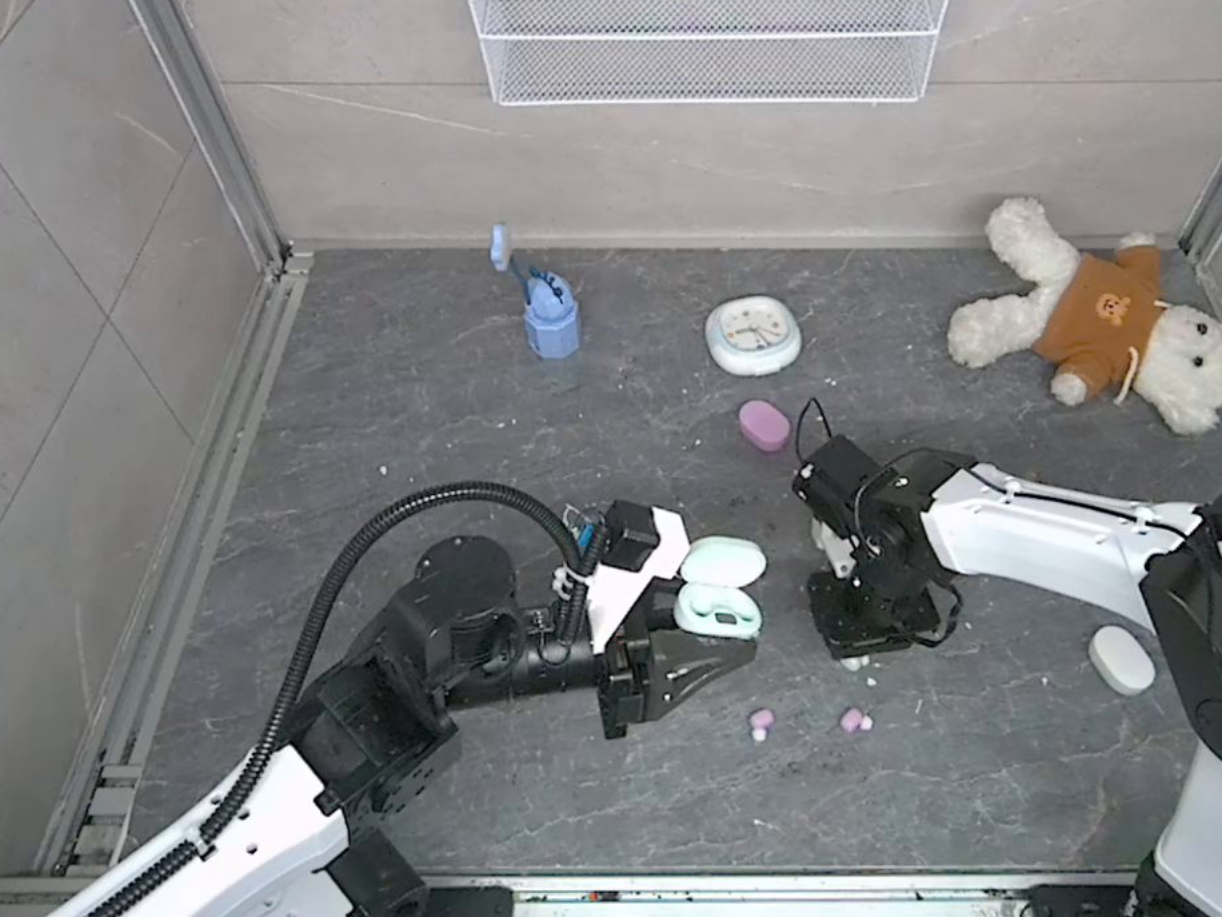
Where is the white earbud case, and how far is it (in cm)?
(1133, 677), 86.3 cm
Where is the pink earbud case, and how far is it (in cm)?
(761, 422), 104.0 cm
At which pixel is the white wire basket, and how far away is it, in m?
(869, 30), 0.901 m
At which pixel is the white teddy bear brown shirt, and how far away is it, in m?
(1109, 318), 1.057 m
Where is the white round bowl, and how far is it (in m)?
(746, 334), 1.113 m
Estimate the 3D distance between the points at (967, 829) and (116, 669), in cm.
80.1
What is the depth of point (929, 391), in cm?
109.4
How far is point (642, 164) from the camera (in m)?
1.173
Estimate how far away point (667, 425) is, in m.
1.064
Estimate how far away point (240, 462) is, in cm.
104.6
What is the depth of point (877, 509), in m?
0.693
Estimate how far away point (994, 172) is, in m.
1.186
